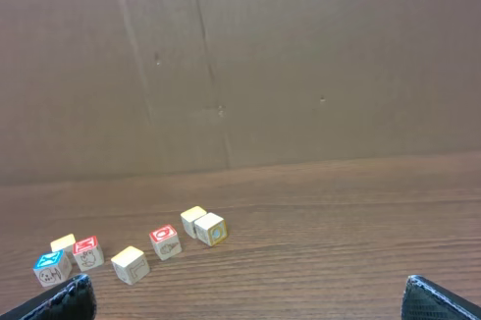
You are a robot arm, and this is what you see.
I need the distance between the fingertips and the block at pixel <130, 264>. In mm, please.
Answer:
321
